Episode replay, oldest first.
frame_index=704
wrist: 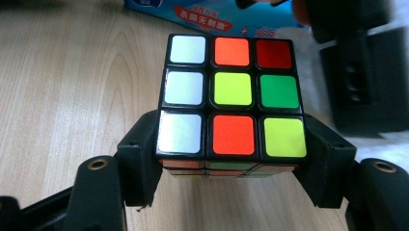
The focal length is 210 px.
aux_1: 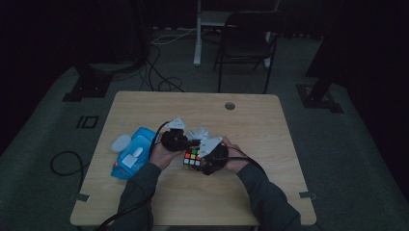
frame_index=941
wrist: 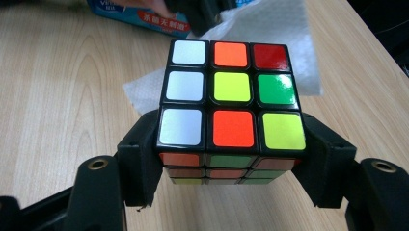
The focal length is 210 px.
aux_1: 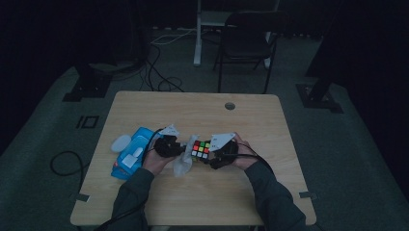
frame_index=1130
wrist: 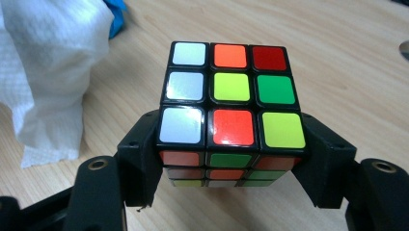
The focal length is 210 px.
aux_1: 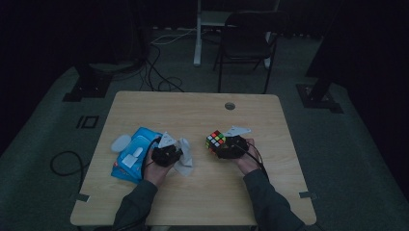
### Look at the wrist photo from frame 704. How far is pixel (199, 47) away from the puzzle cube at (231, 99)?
2.5 cm

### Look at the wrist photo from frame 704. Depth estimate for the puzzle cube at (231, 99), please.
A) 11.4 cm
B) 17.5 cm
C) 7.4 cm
C)

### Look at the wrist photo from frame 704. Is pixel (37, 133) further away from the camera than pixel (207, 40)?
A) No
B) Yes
B)

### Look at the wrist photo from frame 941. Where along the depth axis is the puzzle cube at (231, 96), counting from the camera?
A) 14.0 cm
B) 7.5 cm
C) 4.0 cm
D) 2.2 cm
B)

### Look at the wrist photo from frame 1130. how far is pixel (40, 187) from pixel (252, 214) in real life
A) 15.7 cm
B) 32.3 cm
A)

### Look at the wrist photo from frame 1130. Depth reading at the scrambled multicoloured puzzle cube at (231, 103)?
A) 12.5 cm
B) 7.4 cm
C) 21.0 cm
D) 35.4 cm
B)

